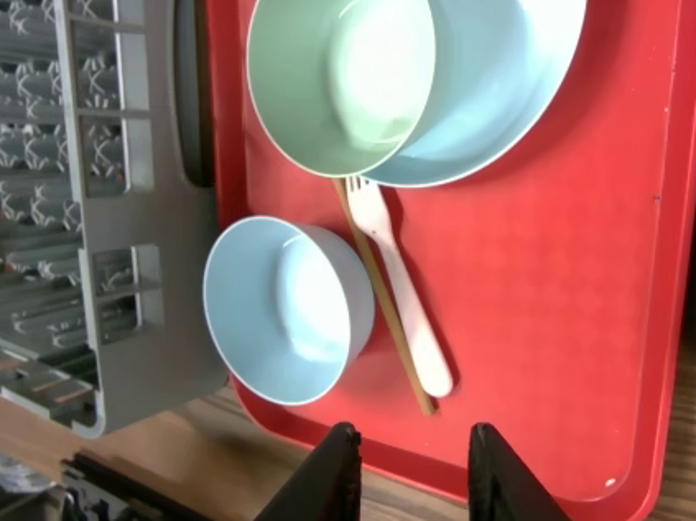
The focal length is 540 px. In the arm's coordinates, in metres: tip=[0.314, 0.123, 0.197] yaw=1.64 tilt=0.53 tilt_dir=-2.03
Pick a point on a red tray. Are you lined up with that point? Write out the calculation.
Red tray: at (543, 244)
Going straight down, the gripper lands at: (594, 260)
Gap right in the image ≈ -0.027 m
Gap up in the image ≈ 0.007 m
Image right, in the arm's axes = (cos(yaw), sin(yaw)) = (cos(1.64), sin(1.64)) = (-0.069, 0.998)
Image up, in the arm's axes = (-sin(yaw), cos(yaw)) = (-0.998, -0.069)
Move = gap right × image right + gap up × image up = -0.027 × (-0.069, 0.998) + 0.007 × (-0.998, -0.069) = (-0.005, -0.027) m
Target = tip + move = (0.314, 0.123) + (-0.005, -0.027) = (0.309, 0.096) m
Distance to move = √((-0.005)² + (-0.027)²) = 0.027 m
Lined up (within 0.02 m)? 0.027 ≥ 0.02, so no
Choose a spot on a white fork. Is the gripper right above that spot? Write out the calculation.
White fork: at (369, 209)
Going straight down, the gripper lands at: (594, 260)
Gap right in the image ≈ -0.132 m
Gap up in the image ≈ 0.021 m
Image right, in the arm's axes = (cos(yaw), sin(yaw)) = (cos(1.64), sin(1.64)) = (-0.069, 0.998)
Image up, in the arm's axes = (-sin(yaw), cos(yaw)) = (-0.998, -0.069)
Move = gap right × image right + gap up × image up = -0.132 × (-0.069, 0.998) + 0.021 × (-0.998, -0.069) = (-0.012, -0.133) m
Target = tip + move = (0.314, 0.123) + (-0.012, -0.133) = (0.302, -0.010) m
Distance to move = √((-0.012)² + (-0.133)²) = 0.134 m
Lined up (within 0.02 m)? 0.134 ≥ 0.02, so no
